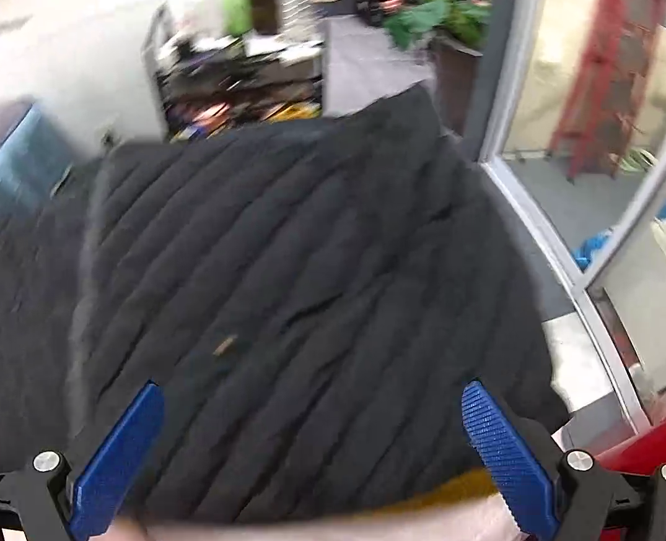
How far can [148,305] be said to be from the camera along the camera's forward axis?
0.162 m

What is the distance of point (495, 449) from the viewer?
0.085 m

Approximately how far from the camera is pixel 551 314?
1.115 m

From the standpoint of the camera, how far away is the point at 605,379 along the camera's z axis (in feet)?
3.111

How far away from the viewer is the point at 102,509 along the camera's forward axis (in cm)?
5.8

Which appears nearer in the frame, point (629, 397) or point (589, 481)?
point (589, 481)

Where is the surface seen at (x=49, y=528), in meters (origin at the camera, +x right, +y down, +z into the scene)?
(-0.046, 0.042, 0.038)

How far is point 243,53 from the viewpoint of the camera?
1.764 feet

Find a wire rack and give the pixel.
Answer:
[238, 69]

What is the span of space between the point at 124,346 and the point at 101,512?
0.111 meters

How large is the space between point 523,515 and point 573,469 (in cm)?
1.6

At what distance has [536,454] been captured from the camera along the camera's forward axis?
0.069 meters

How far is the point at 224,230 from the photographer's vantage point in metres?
0.172

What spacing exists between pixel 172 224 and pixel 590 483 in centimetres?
19.2

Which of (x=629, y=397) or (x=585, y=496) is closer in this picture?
(x=585, y=496)

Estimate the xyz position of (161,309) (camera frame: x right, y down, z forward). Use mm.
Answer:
(-78, 17, 161)
